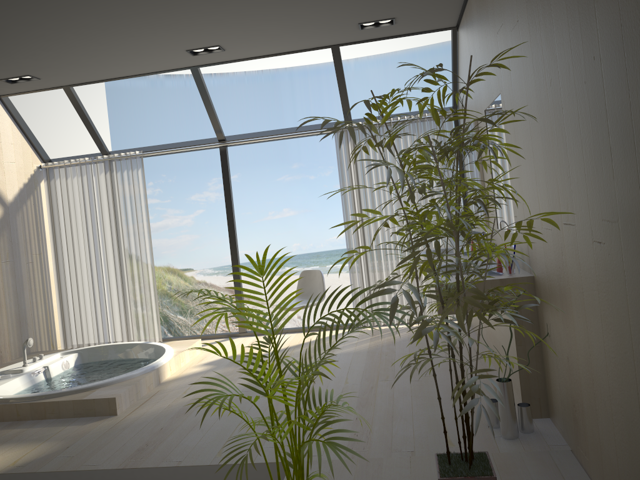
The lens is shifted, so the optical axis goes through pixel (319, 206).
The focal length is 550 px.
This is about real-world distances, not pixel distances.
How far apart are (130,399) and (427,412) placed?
2.14 metres

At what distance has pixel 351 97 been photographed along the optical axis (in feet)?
52.6

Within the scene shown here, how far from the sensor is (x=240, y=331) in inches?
234

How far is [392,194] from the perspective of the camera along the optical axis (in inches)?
219

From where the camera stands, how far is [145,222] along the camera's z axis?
5.97 metres

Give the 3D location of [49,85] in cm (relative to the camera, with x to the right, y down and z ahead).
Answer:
(-264, -119, 541)

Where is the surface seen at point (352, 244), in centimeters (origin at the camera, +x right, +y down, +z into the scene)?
(33, 38, 562)

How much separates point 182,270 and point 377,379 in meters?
12.3

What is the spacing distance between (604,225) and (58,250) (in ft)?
18.9

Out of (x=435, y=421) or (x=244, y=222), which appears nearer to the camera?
(x=435, y=421)

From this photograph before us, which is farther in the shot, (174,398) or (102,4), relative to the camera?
(174,398)

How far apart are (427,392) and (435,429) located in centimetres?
59

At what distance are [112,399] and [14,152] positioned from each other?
3.22m

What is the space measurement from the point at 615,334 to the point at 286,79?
15072mm

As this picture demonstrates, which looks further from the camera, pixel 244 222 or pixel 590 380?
pixel 244 222

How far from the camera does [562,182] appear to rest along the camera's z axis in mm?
2296

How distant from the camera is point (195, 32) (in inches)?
171

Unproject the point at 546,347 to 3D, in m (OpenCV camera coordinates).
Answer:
(1.18, 0.74, 2.89)

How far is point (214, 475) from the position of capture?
286cm

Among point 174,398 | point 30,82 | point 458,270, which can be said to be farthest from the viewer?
point 30,82

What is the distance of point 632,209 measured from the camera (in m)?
1.63

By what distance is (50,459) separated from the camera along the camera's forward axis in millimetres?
3174

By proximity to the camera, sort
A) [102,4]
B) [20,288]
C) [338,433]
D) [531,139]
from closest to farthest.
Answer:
[531,139] → [338,433] → [102,4] → [20,288]
